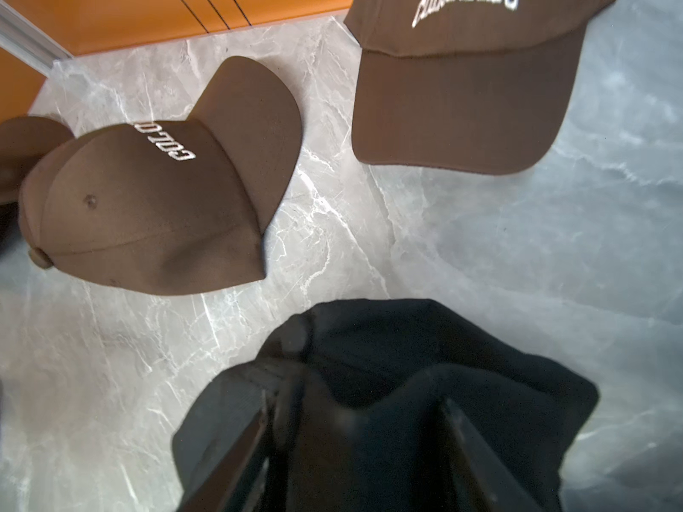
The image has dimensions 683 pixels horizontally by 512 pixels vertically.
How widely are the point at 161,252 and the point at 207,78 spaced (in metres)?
0.237

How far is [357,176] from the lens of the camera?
0.235m

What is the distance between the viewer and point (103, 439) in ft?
0.838

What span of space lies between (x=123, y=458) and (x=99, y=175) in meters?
0.205

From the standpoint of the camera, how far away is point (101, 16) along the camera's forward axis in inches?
16.74

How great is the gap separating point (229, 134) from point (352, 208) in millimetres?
124

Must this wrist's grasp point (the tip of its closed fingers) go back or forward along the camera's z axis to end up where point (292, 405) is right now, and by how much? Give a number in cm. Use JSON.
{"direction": "back", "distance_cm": 1.7}

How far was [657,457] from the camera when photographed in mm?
132

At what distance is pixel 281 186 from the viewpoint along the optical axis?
25.4 centimetres

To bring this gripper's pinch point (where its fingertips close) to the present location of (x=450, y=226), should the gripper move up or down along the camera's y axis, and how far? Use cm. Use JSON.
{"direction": "up", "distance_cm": 6.8}

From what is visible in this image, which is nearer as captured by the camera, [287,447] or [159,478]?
[287,447]

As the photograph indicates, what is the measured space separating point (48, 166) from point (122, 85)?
26.3 centimetres

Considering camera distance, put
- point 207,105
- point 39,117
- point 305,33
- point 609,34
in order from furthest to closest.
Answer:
point 39,117
point 305,33
point 207,105
point 609,34

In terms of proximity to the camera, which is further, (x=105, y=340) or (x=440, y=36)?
(x=105, y=340)

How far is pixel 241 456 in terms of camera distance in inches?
2.80

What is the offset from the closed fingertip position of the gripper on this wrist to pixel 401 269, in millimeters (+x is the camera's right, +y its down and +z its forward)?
(37, -40, 105)

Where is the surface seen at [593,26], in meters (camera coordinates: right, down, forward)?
(0.186, -0.157, 0.196)

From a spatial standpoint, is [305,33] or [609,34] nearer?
[609,34]

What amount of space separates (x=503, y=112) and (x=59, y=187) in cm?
29.6

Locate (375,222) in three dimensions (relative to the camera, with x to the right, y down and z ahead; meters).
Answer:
(0.026, -0.024, 0.218)

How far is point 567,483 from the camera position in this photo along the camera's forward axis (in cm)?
14.1

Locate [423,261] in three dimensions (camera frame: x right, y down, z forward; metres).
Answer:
(0.058, 0.003, 0.197)

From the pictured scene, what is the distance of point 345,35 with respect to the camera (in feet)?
0.927

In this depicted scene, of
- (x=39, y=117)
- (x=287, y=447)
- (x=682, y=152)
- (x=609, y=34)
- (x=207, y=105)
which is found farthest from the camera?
(x=39, y=117)

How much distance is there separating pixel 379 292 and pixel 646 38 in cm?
24.5

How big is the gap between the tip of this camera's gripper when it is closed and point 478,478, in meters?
0.041

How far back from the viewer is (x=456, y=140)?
177mm
